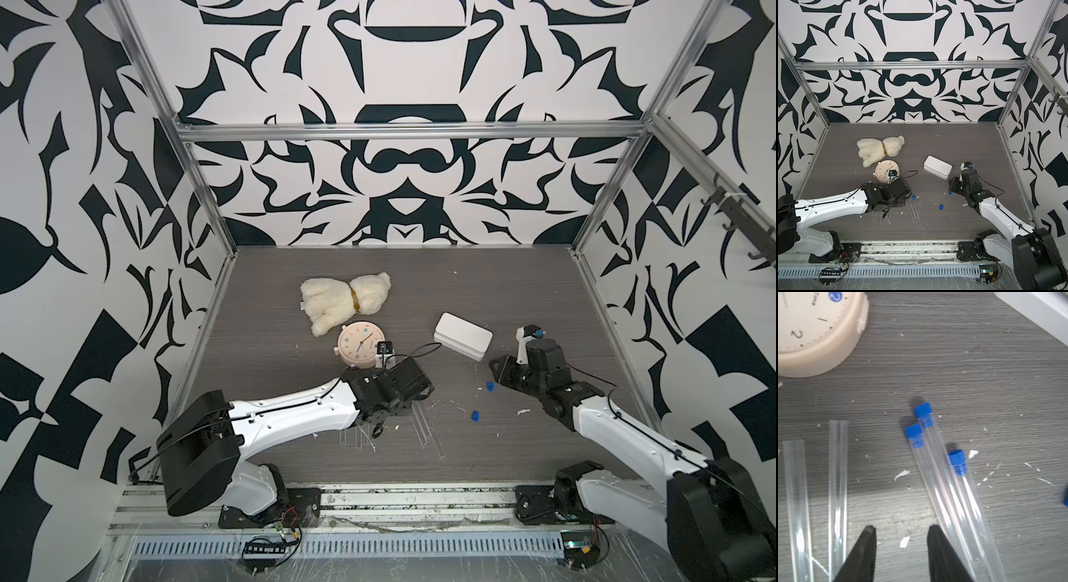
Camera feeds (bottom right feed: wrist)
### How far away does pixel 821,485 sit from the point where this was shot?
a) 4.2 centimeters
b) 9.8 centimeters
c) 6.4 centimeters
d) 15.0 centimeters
d

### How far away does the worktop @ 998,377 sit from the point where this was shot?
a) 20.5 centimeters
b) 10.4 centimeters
a

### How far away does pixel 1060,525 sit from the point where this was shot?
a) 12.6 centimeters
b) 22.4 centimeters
b

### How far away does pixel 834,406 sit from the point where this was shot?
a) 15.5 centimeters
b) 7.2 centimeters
a

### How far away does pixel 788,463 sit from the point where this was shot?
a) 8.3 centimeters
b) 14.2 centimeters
b

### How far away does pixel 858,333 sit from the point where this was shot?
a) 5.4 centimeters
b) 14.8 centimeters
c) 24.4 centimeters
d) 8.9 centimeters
b

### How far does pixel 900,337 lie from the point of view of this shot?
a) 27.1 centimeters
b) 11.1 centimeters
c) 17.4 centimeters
c

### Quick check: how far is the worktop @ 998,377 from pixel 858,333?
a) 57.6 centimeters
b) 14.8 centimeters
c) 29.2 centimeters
b

